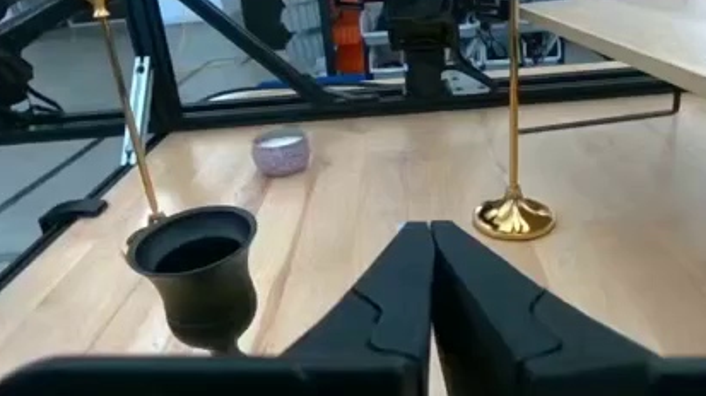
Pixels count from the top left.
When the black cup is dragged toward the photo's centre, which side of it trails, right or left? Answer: left
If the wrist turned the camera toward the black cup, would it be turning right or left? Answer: left
